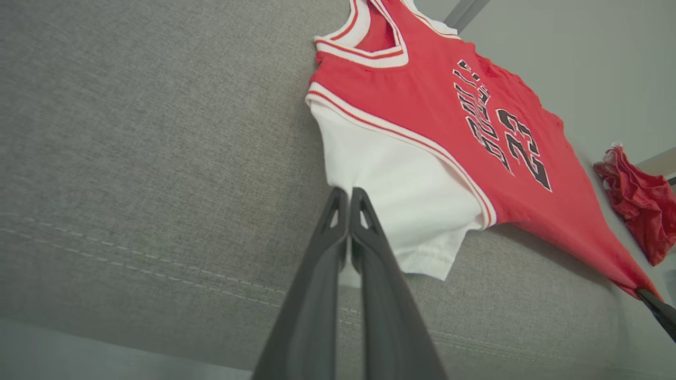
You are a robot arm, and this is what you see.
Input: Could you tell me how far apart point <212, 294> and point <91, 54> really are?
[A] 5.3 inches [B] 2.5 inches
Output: [A]
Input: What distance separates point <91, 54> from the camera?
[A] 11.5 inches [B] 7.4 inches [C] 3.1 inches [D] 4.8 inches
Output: [D]
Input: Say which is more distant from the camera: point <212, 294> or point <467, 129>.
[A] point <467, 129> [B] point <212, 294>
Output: [A]
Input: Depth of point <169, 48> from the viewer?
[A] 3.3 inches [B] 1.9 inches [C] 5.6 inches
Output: [C]
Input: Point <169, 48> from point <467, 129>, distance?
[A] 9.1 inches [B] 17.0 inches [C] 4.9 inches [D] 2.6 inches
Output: [A]
